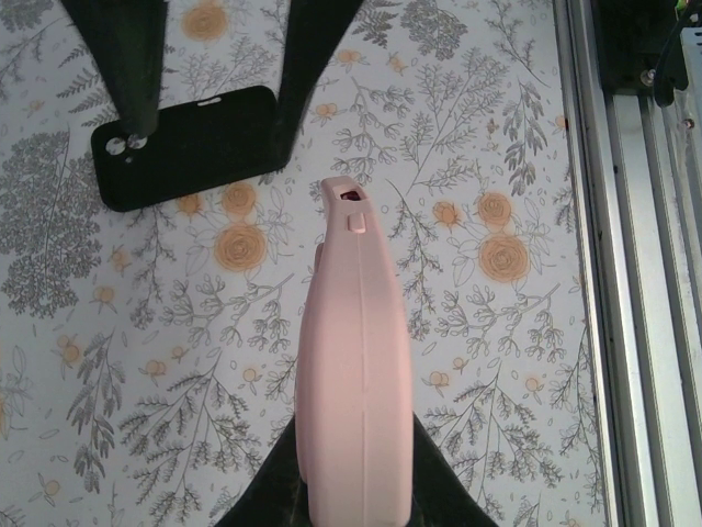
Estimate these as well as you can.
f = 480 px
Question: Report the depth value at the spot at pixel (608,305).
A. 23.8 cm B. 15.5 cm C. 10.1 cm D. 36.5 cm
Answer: D

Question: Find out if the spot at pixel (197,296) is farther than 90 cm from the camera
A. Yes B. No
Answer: B

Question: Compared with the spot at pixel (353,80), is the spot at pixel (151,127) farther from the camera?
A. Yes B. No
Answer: B

